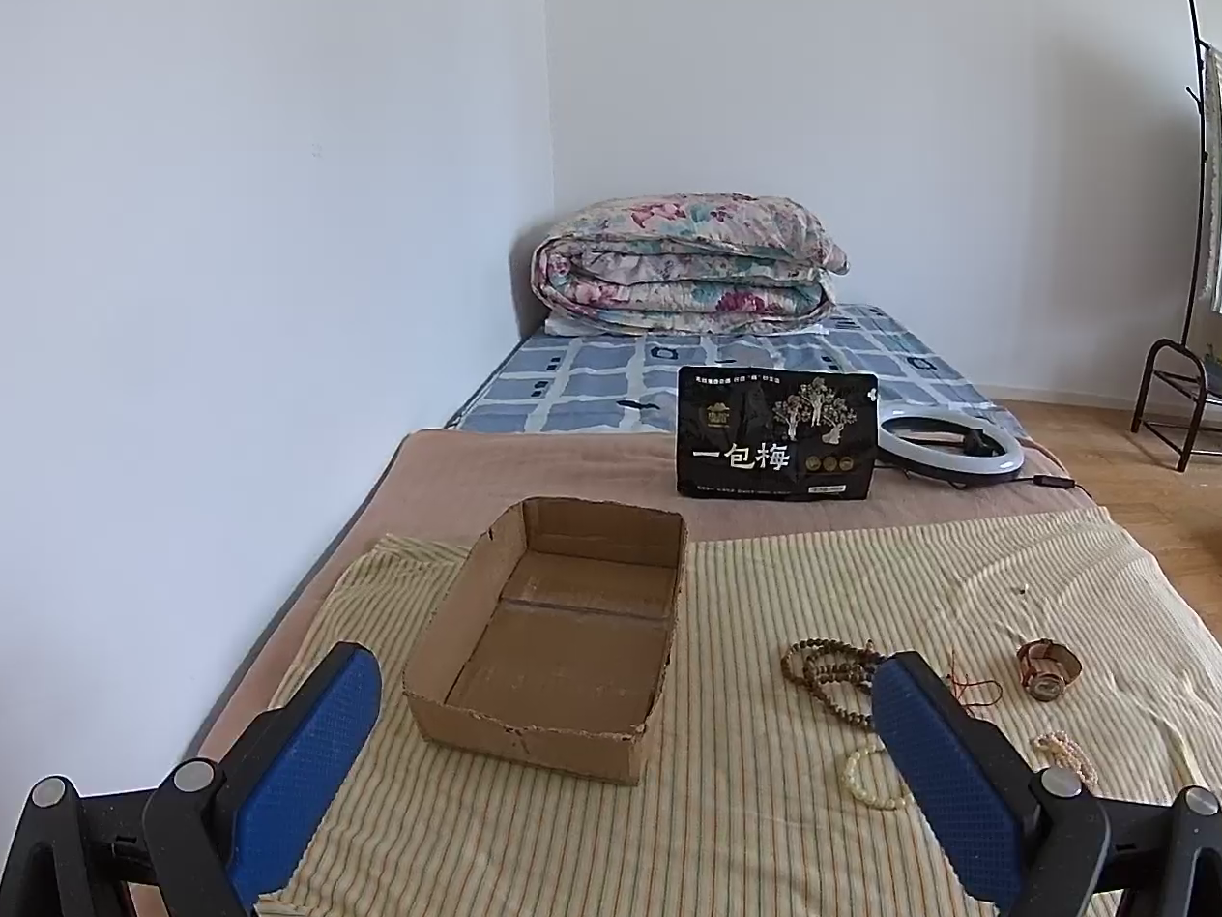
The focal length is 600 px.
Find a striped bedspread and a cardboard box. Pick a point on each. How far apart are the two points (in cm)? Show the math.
Striped bedspread: pixel (464, 896), depth ≈ 28.9 cm
Cardboard box: pixel (539, 660), depth ≈ 46.4 cm
Offset across the image ≈ 11.1 cm
Depth offset = 46.4 − 28.9 = 17.5 cm
Total distance = √(offset across the image² + depth offset²) = √(11.1² + 17.5²) = 20.7 cm
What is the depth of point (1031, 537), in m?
0.575
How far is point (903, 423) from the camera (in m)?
0.856
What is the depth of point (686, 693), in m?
0.438
